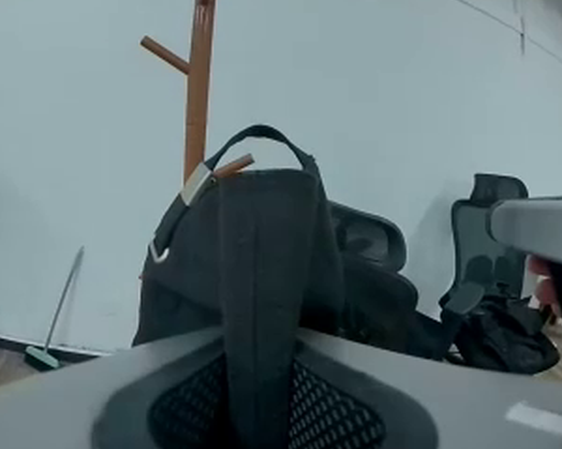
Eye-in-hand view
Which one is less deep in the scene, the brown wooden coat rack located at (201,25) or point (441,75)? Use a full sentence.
The nearer to the camera, of the brown wooden coat rack located at (201,25) and point (441,75), is the brown wooden coat rack located at (201,25).

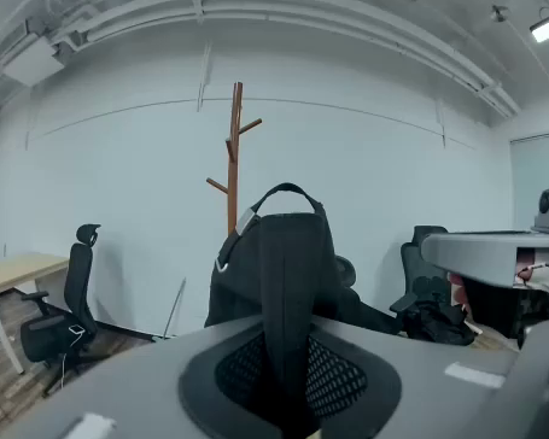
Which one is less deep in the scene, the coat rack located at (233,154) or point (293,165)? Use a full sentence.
The nearer to the camera, of the coat rack located at (233,154) and point (293,165), is the coat rack located at (233,154).

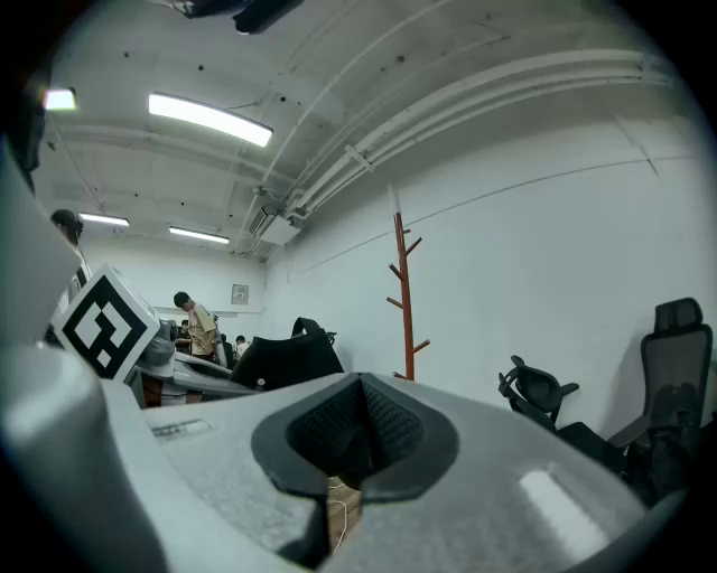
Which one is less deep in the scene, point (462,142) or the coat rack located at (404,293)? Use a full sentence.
The nearer to the camera, of point (462,142) and the coat rack located at (404,293), is the coat rack located at (404,293).

